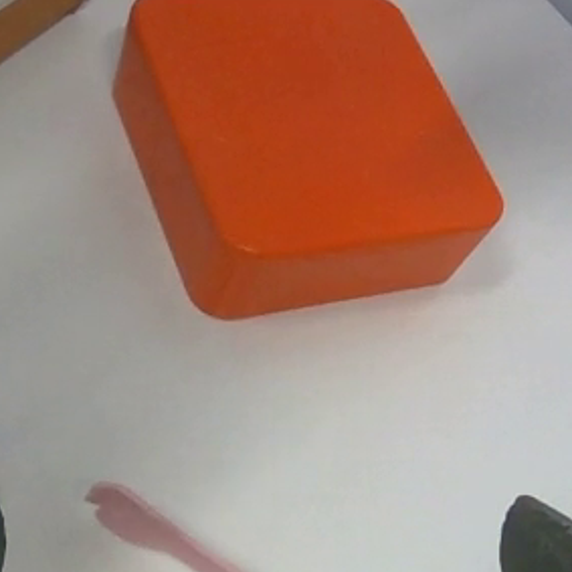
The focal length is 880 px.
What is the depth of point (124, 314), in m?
0.468
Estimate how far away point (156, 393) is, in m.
0.453
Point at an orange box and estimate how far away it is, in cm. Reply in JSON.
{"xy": [324, 193], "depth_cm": 46.5}
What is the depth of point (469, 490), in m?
0.492
